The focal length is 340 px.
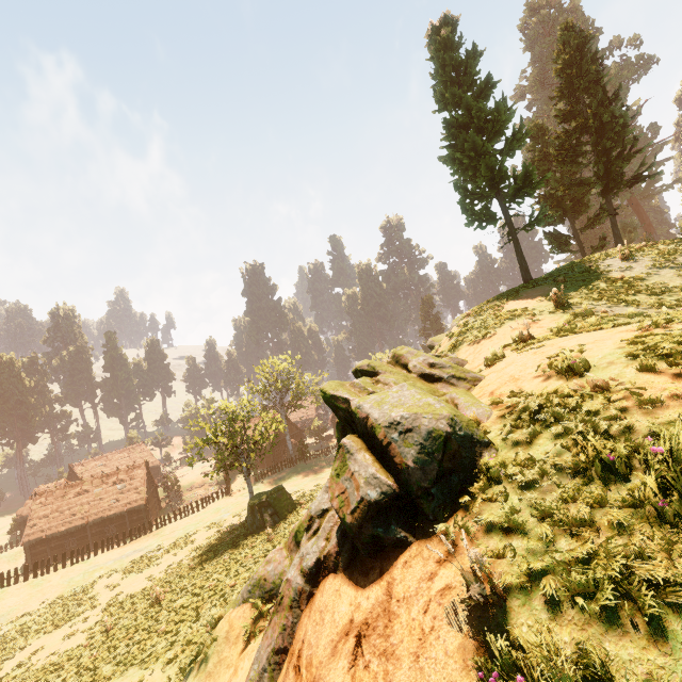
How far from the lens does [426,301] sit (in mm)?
71438

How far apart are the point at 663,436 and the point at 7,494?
110966 mm

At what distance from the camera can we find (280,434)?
5788cm

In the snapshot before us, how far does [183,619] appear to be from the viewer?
48.8 feet

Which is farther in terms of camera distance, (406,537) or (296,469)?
(296,469)

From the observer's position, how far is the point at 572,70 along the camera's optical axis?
76.8ft

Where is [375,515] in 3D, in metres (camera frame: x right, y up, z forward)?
(0.50, -2.53, 4.95)

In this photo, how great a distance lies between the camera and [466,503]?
4609mm

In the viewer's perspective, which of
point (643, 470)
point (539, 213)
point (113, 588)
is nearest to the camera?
point (643, 470)

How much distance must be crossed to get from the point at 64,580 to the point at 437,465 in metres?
38.7

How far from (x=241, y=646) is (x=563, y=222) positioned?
36.7 metres

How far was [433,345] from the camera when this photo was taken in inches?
907

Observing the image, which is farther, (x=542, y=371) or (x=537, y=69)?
(x=537, y=69)

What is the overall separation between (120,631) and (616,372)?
80.2ft

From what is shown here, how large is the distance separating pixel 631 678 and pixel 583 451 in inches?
84.6

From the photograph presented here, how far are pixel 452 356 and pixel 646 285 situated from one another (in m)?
8.18

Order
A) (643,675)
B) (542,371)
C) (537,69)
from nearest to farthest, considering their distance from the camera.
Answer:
(643,675) < (542,371) < (537,69)

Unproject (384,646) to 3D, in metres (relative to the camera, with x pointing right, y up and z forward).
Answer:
(0.51, -3.58, 3.99)

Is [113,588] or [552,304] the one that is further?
[113,588]

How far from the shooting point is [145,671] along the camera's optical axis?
40.3 ft

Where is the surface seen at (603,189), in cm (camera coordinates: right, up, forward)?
(1706, 986, 2214)

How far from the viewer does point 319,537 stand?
6422 mm

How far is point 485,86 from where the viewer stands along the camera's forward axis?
19078 mm
